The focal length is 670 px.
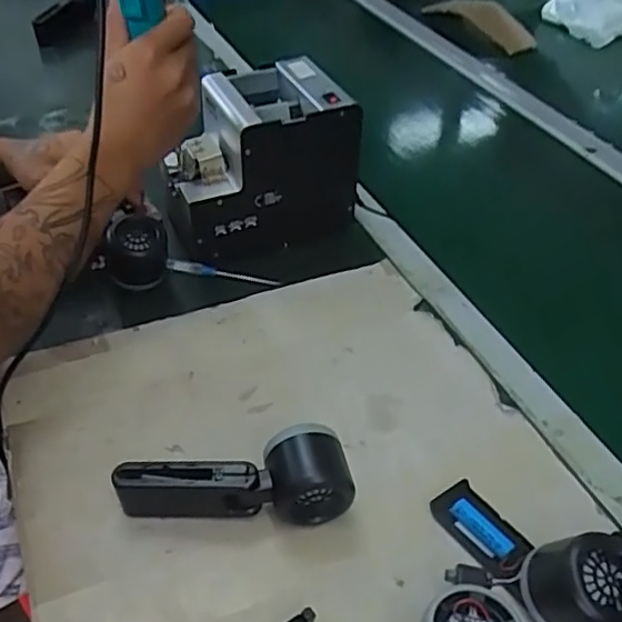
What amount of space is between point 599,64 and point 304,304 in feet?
2.956

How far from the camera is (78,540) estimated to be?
0.464 m

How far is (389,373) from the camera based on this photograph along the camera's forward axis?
0.597 m

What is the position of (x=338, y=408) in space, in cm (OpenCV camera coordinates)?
(2.2, 8.2, 56.3)

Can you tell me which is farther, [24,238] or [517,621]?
[24,238]

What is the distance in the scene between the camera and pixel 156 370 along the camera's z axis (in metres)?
0.594

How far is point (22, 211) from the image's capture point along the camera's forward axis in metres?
0.526

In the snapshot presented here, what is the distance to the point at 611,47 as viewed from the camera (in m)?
1.255

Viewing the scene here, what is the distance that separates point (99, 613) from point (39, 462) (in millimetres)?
138

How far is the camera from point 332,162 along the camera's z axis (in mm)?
701

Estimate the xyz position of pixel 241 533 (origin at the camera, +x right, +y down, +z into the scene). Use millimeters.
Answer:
(-50, 160, 470)

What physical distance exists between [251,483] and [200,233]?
308 mm

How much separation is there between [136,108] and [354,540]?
1.311ft

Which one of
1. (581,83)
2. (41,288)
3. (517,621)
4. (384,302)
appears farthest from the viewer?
(581,83)

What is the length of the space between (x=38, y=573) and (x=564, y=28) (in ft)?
4.098

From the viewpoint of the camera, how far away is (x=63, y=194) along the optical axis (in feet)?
1.781

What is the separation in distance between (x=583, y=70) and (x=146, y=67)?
3.193 ft

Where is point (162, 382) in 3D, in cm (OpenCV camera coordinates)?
(-13.1, 6.4, 58.5)

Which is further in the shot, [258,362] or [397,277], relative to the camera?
[397,277]

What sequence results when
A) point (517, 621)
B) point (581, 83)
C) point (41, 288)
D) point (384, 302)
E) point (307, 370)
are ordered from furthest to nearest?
point (581, 83)
point (384, 302)
point (307, 370)
point (41, 288)
point (517, 621)

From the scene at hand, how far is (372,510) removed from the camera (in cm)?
49.0

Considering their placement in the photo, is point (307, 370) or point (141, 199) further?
point (141, 199)

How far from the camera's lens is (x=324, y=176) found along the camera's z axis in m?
0.707
